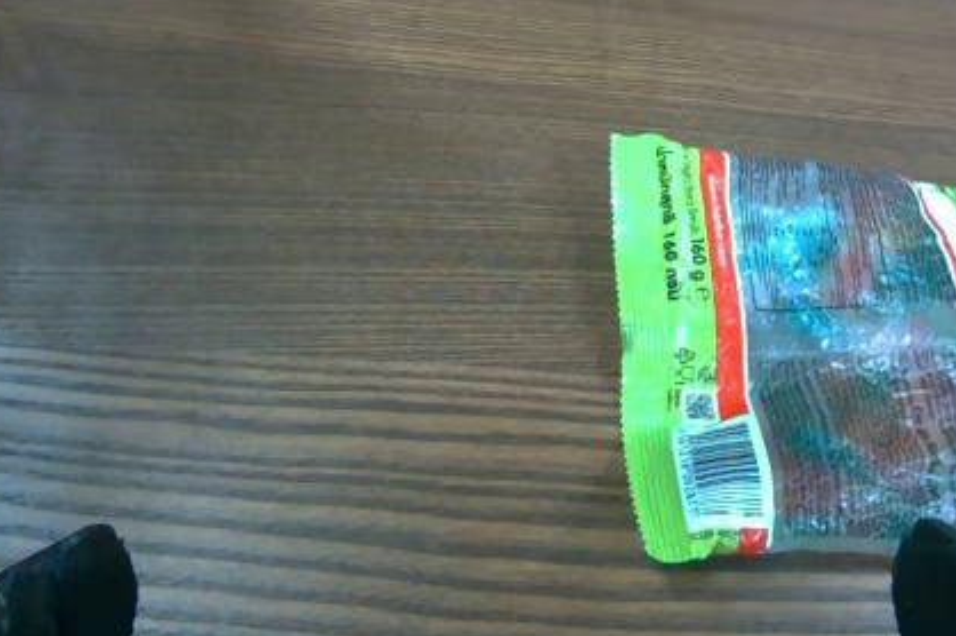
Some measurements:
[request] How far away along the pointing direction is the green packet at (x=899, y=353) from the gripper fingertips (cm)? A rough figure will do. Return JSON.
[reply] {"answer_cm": 11}
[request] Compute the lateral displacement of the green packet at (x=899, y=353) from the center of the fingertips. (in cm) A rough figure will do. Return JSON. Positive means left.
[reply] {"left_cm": -11}
